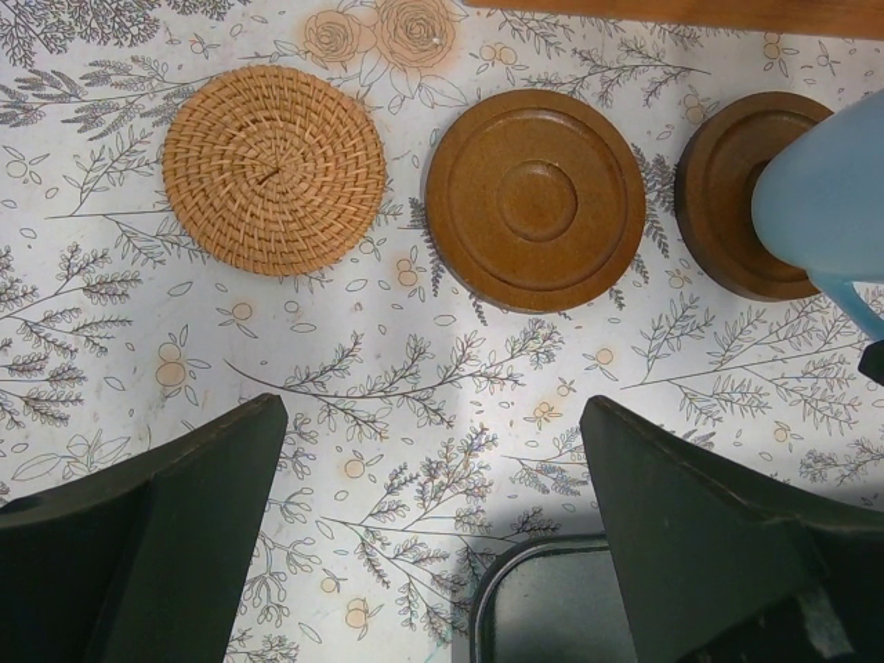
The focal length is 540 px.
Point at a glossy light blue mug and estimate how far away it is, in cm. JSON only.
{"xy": [818, 196], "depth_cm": 21.8}
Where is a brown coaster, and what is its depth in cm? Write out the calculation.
Location: (535, 192)
Edge pixels: (535, 91), (535, 311)
Apparent size = 311 - 91 = 220 px
Real size ≈ 10.7 cm
Depth = focal length × real size / apparent size = 540 × 10.7 / 220 = 26.3 cm
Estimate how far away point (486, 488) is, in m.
0.259
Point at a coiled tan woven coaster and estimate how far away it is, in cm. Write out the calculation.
Location: (274, 173)
Edge pixels: (173, 121), (371, 220)
Apparent size = √((371 - 173)² + (220 - 121)²) = 221 px
Real size ≈ 9.8 cm
Depth = focal length × real size / apparent size = 540 × 9.8 / 221 = 23.9 cm
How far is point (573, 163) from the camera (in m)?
0.263
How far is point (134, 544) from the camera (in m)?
0.078
